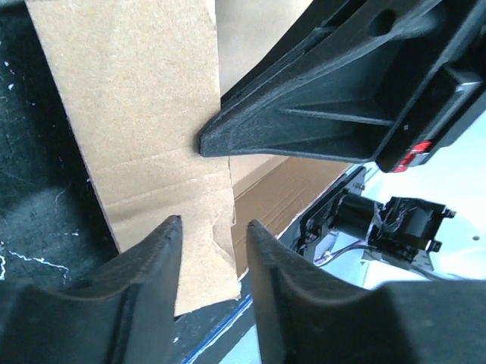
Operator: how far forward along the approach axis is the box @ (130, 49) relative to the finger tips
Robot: 2.7 centimetres
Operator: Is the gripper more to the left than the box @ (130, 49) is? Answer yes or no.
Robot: No
